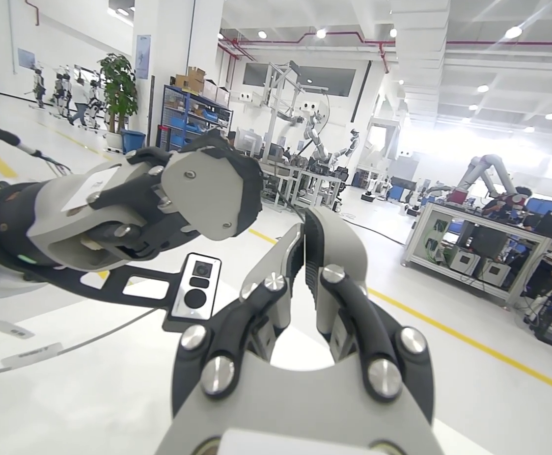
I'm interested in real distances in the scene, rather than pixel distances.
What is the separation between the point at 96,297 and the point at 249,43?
8.294 meters

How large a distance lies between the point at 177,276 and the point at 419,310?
7.572ft

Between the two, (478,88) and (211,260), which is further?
(478,88)

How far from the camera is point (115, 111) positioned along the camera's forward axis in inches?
165.98

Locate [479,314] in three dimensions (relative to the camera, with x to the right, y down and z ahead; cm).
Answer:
(206.9, 88.8, 199.4)

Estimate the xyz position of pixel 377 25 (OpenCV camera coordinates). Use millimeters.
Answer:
(2085, -4122, 4102)

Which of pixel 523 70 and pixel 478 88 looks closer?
pixel 523 70

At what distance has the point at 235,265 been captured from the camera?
2.011 m

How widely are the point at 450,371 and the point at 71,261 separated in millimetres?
1944

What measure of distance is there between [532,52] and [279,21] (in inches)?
204.06

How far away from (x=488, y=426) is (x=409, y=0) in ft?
15.964

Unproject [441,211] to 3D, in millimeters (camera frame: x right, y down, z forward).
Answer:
(2125, -208, 2538)

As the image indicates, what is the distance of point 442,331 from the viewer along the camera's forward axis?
1.662 metres

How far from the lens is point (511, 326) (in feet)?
6.298

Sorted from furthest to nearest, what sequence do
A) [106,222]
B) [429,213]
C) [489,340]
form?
[429,213] → [489,340] → [106,222]

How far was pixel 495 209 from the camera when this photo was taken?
8.256 ft

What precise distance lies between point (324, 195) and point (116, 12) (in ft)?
22.800

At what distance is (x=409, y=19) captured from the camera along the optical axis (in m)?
3.216

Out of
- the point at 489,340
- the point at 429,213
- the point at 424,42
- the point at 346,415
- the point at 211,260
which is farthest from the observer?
the point at 424,42

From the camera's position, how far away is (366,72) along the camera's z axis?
18.299ft

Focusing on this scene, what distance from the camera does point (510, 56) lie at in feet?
11.390

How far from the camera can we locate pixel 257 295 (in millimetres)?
79

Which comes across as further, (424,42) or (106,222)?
(424,42)
